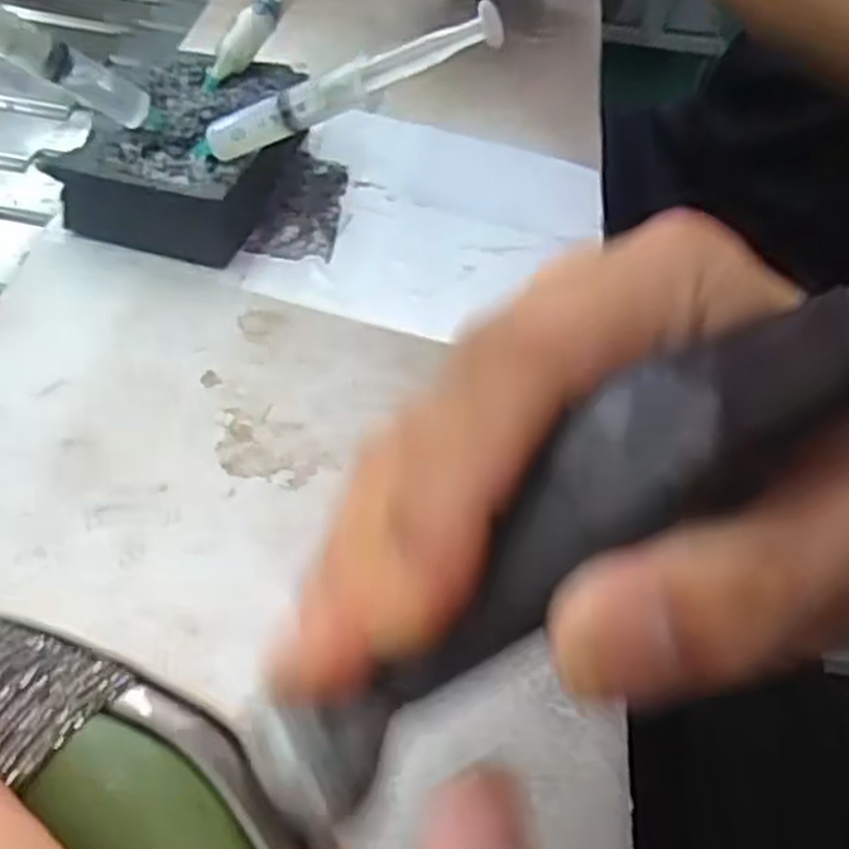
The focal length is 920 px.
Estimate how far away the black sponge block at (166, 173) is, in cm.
42.9
